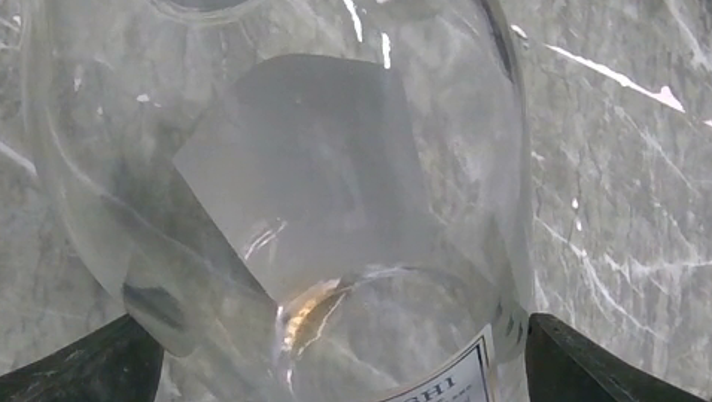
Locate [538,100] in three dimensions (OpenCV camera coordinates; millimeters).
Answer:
(84, -46, 299)

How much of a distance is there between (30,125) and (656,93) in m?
0.294

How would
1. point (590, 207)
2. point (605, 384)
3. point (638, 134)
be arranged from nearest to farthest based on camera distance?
point (605, 384) → point (590, 207) → point (638, 134)

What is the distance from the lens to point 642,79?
1.100 ft

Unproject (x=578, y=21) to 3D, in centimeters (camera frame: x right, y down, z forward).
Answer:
(10.7, -8.6, 31.6)

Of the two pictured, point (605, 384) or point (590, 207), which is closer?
point (605, 384)

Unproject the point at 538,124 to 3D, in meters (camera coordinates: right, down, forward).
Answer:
(0.084, -0.035, 0.298)

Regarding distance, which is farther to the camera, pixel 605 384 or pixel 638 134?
pixel 638 134

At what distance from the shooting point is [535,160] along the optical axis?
0.295 meters

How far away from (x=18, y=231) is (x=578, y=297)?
0.235 m

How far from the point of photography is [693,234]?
345 millimetres

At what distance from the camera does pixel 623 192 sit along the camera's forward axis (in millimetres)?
321

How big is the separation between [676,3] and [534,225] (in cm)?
16.2

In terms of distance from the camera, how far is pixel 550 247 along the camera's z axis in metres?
0.296

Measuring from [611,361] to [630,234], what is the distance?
23.2 cm

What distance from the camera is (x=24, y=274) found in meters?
0.195

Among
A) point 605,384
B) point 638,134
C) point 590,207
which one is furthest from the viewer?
point 638,134

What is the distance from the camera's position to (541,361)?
0.426 ft

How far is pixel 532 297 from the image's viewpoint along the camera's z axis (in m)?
0.285

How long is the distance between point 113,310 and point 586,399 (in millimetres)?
154

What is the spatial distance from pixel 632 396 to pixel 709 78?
327 mm

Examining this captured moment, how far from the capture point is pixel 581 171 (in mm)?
309

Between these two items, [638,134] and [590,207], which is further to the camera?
[638,134]
